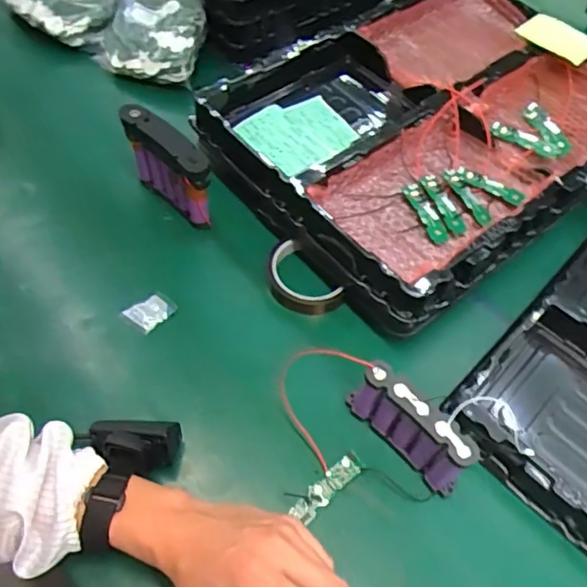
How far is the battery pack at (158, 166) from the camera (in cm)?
61.3
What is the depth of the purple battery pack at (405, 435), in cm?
48.4
